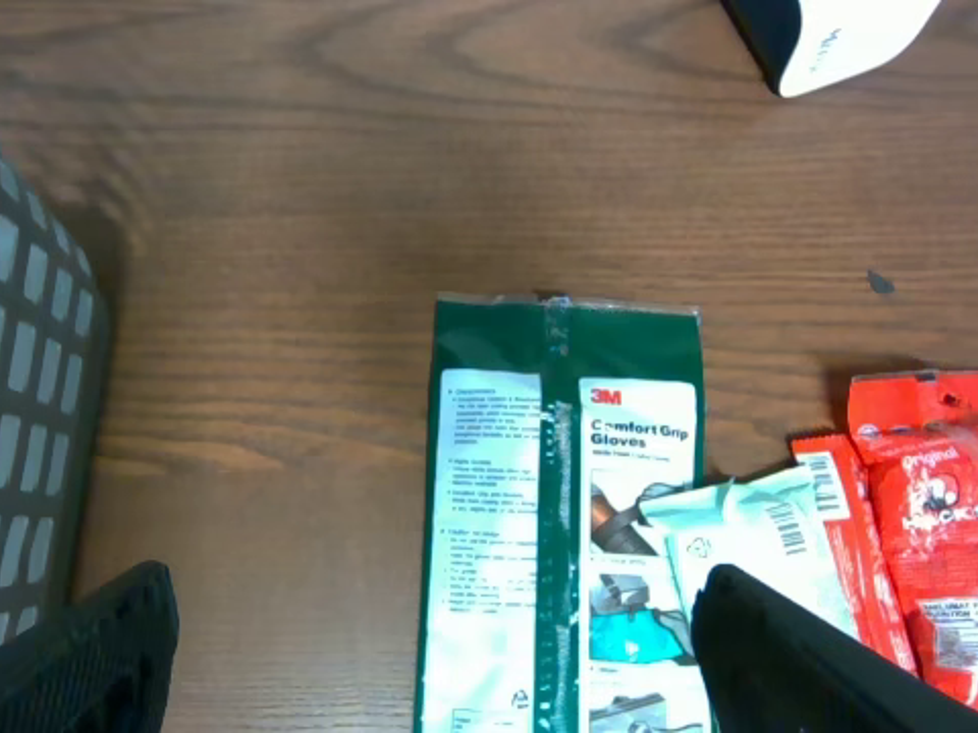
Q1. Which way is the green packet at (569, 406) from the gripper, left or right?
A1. Right.

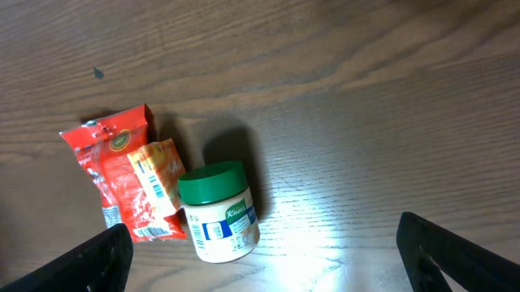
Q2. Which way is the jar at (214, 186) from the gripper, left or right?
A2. Left.

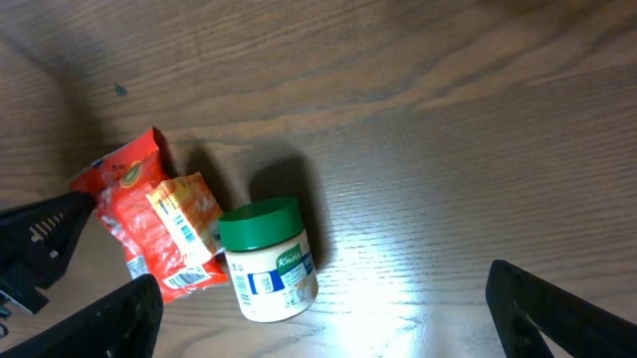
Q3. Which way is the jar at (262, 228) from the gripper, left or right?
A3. Left.

